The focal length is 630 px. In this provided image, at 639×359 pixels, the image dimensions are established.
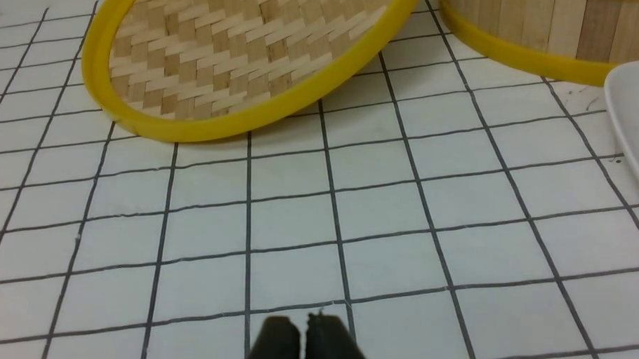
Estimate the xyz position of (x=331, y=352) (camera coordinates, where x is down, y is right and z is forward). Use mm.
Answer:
(27, 2, 98)

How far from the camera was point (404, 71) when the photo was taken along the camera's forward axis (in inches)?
17.38

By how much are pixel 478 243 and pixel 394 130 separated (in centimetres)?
10.4

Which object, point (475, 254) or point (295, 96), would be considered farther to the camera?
point (295, 96)

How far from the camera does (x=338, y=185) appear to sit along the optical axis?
357 millimetres

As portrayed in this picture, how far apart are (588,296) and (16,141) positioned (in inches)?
14.22

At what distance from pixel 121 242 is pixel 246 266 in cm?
7.5

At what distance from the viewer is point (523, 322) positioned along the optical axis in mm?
276

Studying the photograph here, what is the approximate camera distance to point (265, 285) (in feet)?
1.000

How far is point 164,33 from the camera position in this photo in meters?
0.470

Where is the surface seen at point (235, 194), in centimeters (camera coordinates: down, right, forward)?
(0.9, -4.8, 36.0)

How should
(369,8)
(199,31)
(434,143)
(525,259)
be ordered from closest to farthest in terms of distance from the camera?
(525,259), (434,143), (369,8), (199,31)

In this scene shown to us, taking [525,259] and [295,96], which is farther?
[295,96]

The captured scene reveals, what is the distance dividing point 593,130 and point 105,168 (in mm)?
290

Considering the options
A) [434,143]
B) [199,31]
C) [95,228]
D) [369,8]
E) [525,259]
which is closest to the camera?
[525,259]

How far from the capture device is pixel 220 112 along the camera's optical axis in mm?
399

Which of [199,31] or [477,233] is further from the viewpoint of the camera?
[199,31]

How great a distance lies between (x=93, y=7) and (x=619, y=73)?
444 millimetres

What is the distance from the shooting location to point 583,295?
11.18 inches

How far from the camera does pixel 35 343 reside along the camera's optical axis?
291mm

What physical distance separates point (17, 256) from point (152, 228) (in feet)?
0.242

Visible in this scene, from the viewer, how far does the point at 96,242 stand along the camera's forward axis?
1.116ft

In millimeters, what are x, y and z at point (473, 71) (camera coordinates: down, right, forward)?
(-72, 102, 432)
